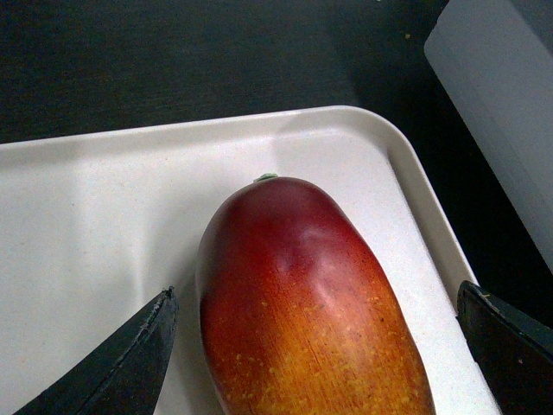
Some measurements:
fingertips to the mango	1.2cm
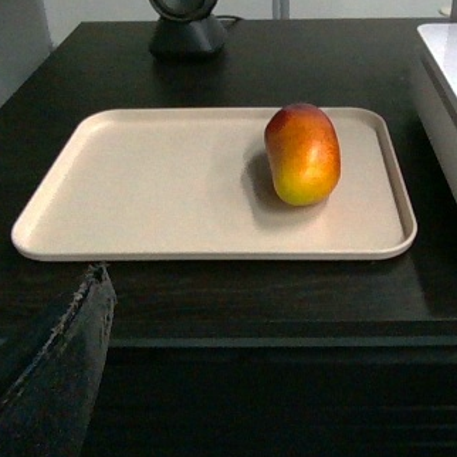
fingertips to the mango	34.2cm
